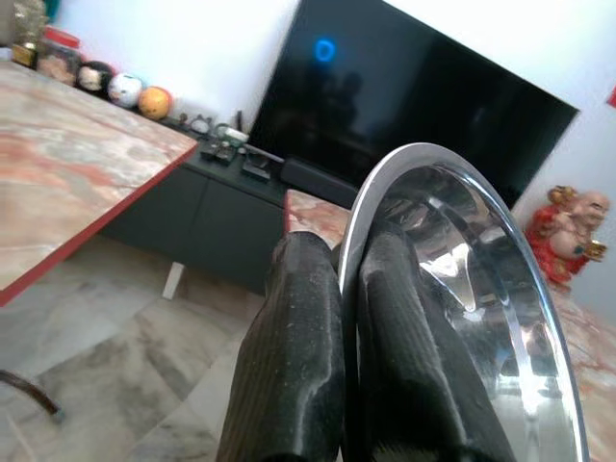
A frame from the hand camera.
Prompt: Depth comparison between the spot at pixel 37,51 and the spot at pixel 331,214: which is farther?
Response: the spot at pixel 37,51

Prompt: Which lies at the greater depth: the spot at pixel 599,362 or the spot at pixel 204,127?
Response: the spot at pixel 204,127

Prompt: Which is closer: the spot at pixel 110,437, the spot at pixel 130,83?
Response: the spot at pixel 110,437

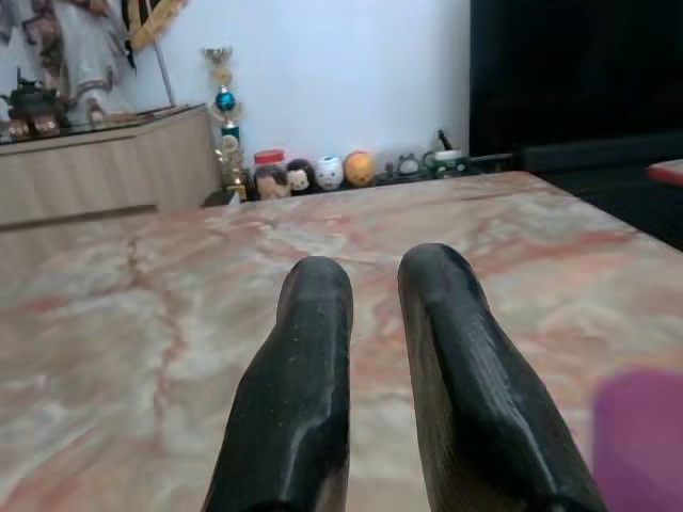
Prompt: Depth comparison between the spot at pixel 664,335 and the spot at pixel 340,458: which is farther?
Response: the spot at pixel 664,335

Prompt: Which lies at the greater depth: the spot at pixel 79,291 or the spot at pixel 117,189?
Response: the spot at pixel 117,189

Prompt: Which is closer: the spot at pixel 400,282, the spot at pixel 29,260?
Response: the spot at pixel 400,282

